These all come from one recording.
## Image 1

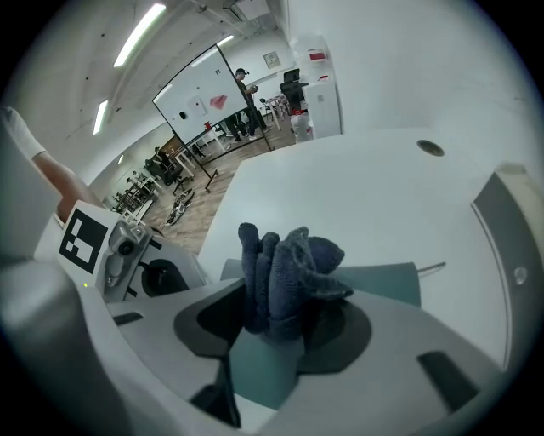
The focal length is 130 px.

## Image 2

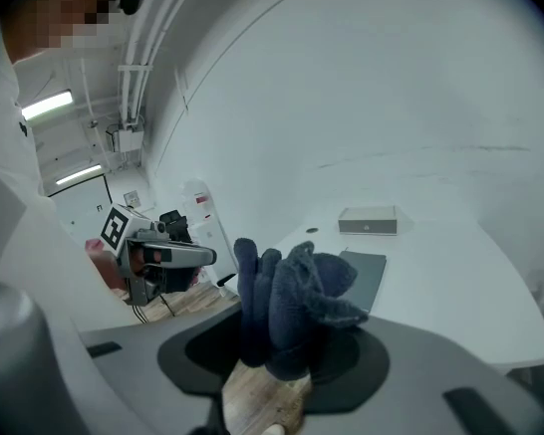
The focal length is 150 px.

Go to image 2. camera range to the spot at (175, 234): 199 cm
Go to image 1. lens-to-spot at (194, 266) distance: 13 cm
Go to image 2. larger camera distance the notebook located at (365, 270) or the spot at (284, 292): the notebook located at (365, 270)
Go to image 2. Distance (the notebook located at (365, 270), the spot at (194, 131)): 183 cm
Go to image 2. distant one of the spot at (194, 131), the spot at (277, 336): the spot at (194, 131)
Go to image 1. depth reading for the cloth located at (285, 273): 8 cm
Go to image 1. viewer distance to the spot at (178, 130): 141 cm
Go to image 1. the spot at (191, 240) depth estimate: 146 cm
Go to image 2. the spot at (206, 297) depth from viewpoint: 158 cm
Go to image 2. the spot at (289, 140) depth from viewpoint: 83 cm
